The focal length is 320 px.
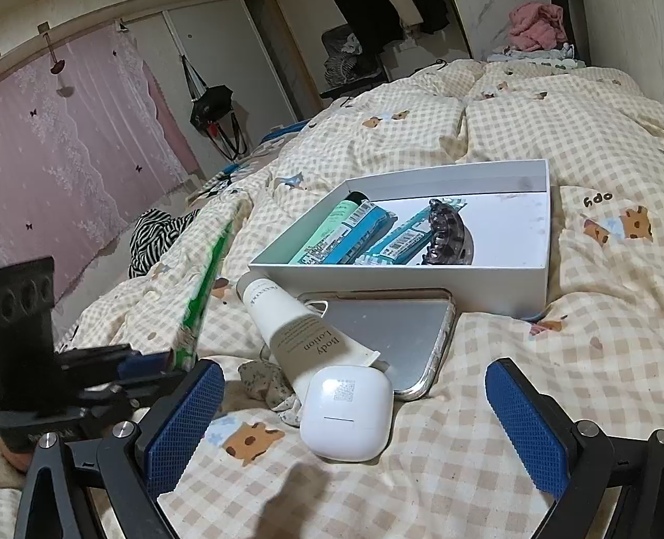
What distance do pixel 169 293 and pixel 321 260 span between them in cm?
19.6

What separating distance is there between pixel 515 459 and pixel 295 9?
3162 millimetres

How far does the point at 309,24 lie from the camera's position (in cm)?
221.1

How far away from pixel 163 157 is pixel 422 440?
1971 millimetres

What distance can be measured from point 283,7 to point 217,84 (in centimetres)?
117.2

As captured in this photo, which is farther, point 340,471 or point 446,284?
point 446,284

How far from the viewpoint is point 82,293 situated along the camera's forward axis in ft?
4.196

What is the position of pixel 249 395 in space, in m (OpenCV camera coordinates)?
(-0.054, 0.081, 0.191)

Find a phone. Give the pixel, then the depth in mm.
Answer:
(392, 335), 190 mm

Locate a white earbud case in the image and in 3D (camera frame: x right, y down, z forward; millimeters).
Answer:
(348, 415), at (7, 68, 138)

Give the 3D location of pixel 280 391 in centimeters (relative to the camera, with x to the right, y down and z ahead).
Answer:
(-3.2, 7.4, 18.2)

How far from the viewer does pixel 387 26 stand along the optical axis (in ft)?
6.085

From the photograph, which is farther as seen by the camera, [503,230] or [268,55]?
[268,55]

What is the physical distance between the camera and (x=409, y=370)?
0.165 meters

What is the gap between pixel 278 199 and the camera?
0.466 metres

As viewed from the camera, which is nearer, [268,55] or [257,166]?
[257,166]

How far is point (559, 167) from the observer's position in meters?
0.260

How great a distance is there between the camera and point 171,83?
62.32 inches

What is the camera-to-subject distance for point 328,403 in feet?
0.474
